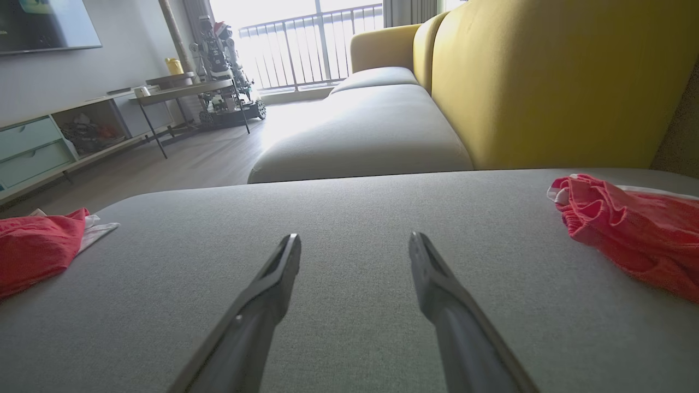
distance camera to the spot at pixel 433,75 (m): 1.34
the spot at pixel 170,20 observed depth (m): 2.59
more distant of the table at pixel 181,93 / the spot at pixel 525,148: table at pixel 181,93
